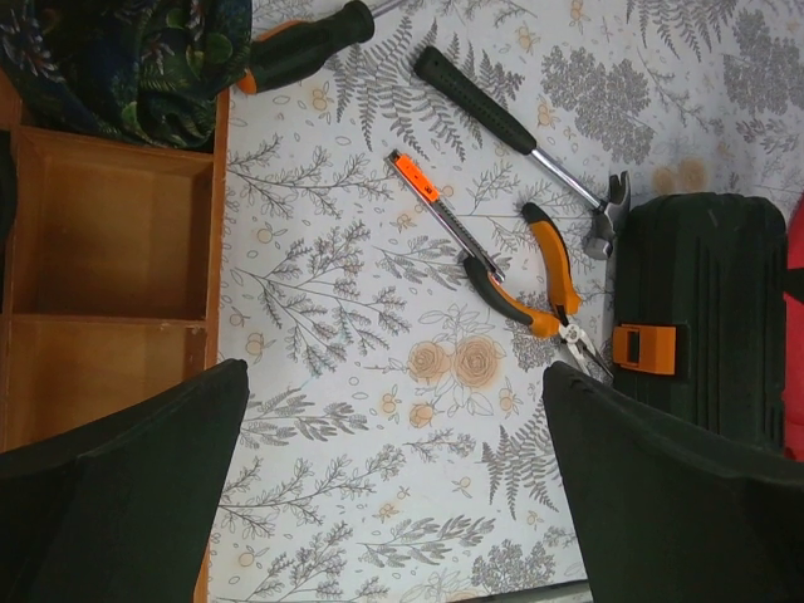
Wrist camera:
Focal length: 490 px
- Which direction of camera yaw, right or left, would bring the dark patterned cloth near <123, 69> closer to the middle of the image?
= left
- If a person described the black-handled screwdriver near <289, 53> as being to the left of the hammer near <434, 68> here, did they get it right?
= yes
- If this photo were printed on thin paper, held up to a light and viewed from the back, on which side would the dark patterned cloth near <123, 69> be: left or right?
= right
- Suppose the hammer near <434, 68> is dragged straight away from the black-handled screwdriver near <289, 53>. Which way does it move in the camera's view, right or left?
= right
